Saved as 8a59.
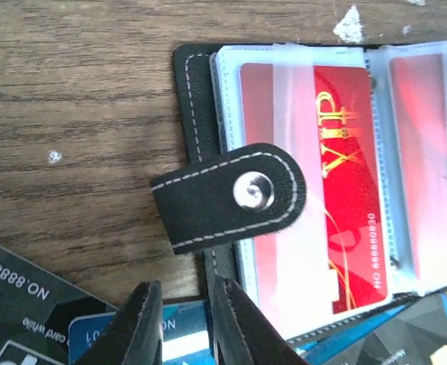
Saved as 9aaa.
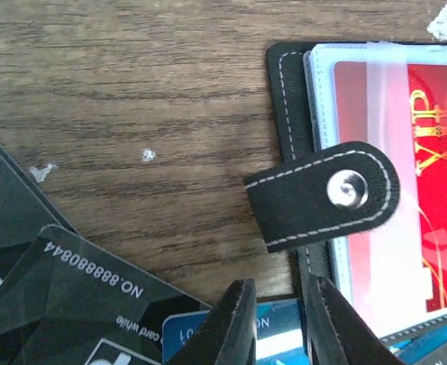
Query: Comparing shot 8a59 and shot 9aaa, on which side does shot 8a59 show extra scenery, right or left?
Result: right
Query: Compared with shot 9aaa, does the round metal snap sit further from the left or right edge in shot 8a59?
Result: right
